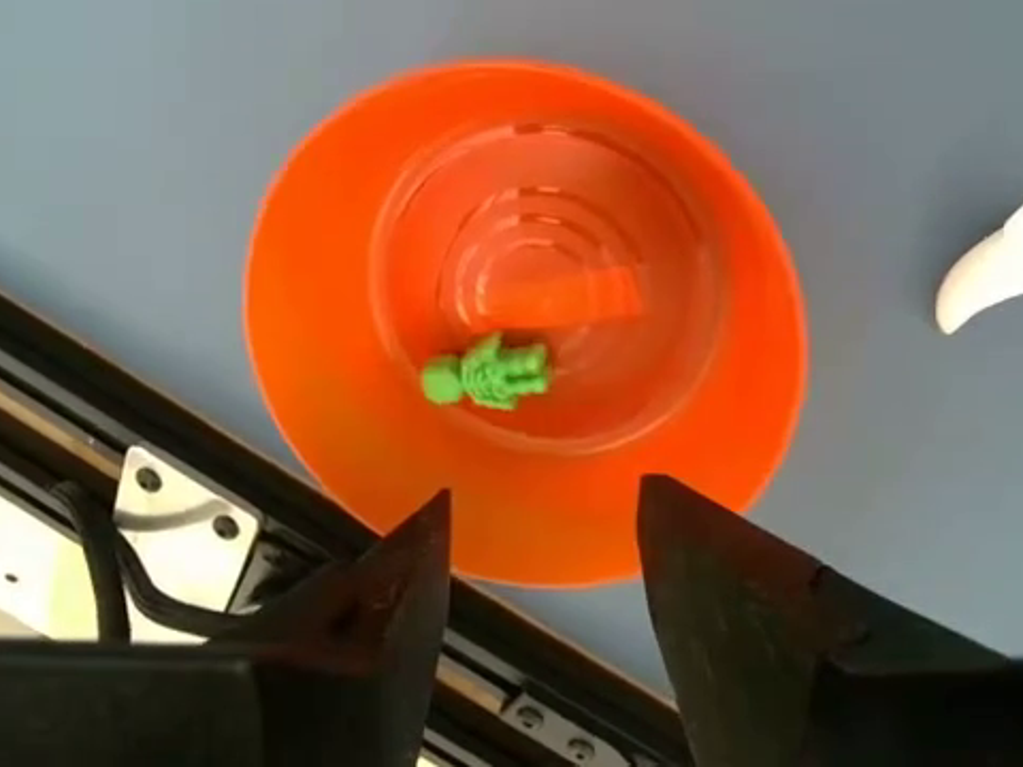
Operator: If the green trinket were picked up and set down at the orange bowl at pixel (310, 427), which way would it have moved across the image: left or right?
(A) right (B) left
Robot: B
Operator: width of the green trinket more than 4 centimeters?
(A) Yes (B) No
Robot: B
